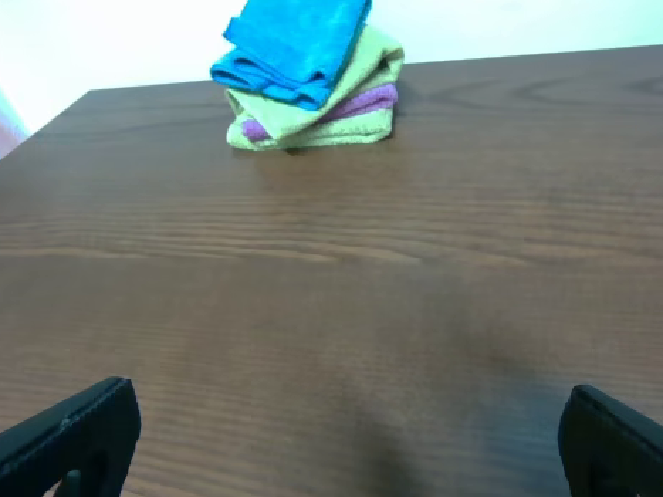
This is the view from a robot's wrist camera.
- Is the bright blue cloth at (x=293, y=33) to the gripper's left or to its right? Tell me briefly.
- Looks like left.
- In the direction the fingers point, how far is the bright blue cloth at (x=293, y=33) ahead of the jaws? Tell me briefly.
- Roughly 40.1 cm ahead of the tips.
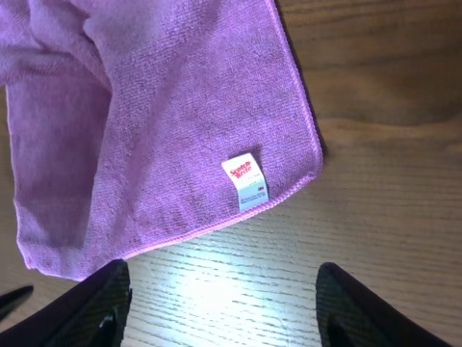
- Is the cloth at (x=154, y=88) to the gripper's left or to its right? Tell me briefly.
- Looks like left.
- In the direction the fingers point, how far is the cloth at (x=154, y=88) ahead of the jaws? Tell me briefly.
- Roughly 13.1 cm ahead of the tips.
